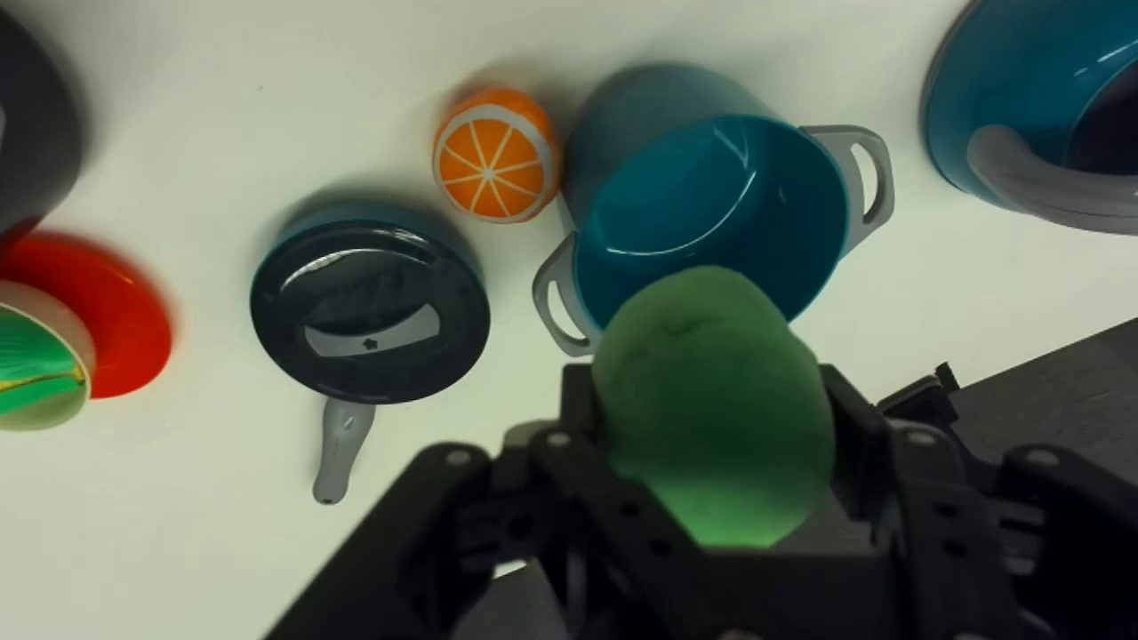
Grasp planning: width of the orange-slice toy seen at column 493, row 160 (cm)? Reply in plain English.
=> It's about 5.3 centimeters across.
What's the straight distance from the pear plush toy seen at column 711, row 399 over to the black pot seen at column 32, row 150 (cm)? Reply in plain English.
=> About 24.6 centimeters apart.
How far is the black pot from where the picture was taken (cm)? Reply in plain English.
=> 22.7 centimeters from the camera.
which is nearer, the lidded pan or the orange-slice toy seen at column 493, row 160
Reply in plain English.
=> The orange-slice toy is the nearer one.
